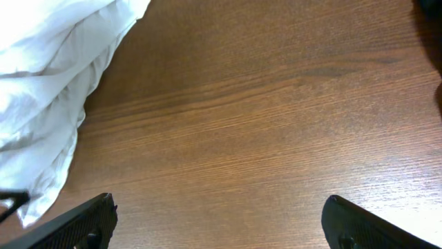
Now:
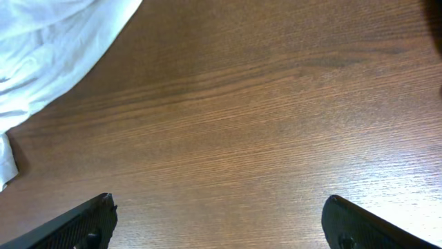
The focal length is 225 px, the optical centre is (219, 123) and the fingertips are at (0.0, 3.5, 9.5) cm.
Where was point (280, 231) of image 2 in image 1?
[283, 236]
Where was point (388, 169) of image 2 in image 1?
[387, 173]
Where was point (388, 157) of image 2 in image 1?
[387, 162]
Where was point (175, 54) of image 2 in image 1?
[181, 66]
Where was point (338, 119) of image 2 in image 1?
[337, 125]
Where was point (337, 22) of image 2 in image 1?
[333, 34]
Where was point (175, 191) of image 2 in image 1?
[180, 198]
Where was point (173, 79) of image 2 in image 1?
[179, 90]
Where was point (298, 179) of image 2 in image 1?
[300, 184]
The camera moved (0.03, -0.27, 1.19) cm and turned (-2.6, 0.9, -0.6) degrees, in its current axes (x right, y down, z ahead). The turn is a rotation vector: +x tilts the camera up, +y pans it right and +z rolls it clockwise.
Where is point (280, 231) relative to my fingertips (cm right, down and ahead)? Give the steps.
Match in image 1: (283, 236)
Lens distortion: small
With the camera's turn undone = (283, 236) rotated by (2.6, -0.9, 0.6) degrees = (277, 224)
Parallax in y = 224 - 231 = -7 px, too small to triangulate
Depth by eye ≈ 25.5 cm
Right of the camera = (x - centre x) * depth / focal length = (280 - 219) * 25.5 / 225 = 6.9 cm
Down from the camera = (y - centre y) * depth / focal length = (231 - 123) * 25.5 / 225 = 12.2 cm
Offset = (right, down, depth) - fingertips = (6.9, 12.2, 25.5) - (0.0, 3.5, 9.5) = (6.9, 8.7, 16.0) cm
Would closing now pinch that exact spot? no
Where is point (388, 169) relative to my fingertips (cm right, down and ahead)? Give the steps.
Match in image 1: (387, 173)
Lens distortion: small
With the camera's turn undone = (387, 173) rotated by (2.6, -0.9, 0.6) degrees = (380, 164)
Parallax in x = 380 - 388 = -8 px, too small to triangulate
Depth by eye ≈ 23.1 cm
Right of the camera ≈ 17.6 cm
Down from the camera ≈ 4.7 cm
Offset = (right, down, depth) - fingertips = (17.6, 4.7, 23.1) - (0.0, 3.5, 9.5) = (17.6, 1.2, 13.6) cm
Would closing now pinch that exact spot? no
